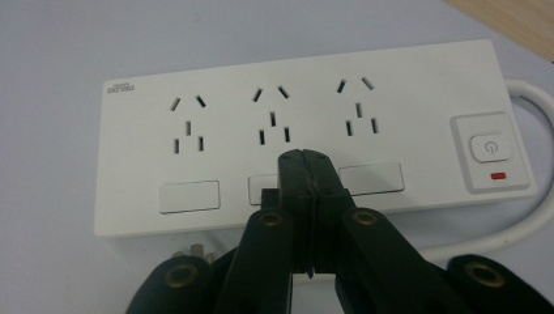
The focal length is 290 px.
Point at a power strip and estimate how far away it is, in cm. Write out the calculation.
Position in the image: (403, 111)
Opposite edges: (98, 160), (514, 118)
Span in the image = √((514 - 98)² + (160 - 118)²) = 418 px
Physical span ≈ 21.3 cm
Depth = focal length · physical span / span in the image = 290 · 21.3 / 418 = 14.8 cm
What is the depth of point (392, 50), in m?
0.154
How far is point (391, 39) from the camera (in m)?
0.183
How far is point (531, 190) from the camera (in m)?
0.131
